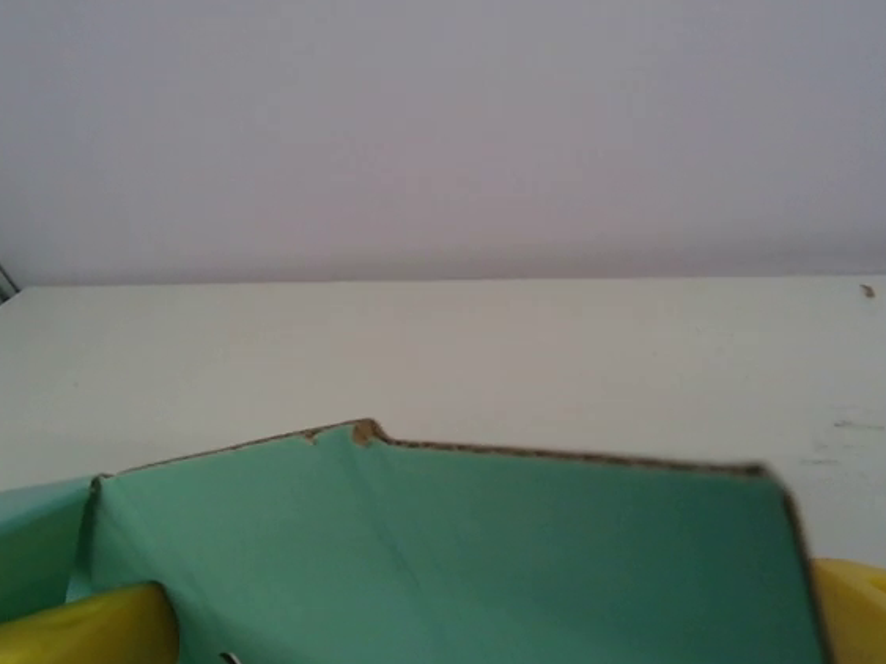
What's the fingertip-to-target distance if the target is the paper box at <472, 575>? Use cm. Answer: 2.7cm
